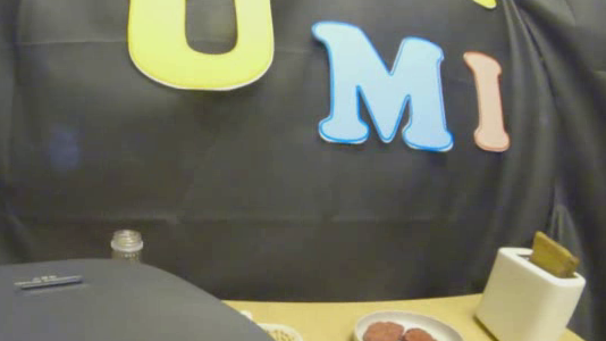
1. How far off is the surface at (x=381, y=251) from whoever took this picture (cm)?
86.6
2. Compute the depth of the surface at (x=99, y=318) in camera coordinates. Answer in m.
0.194
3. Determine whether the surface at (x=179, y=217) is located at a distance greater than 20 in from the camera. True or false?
True
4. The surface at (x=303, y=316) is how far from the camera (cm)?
67.6
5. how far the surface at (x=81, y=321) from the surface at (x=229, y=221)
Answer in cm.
53.6
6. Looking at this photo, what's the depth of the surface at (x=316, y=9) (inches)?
30.6
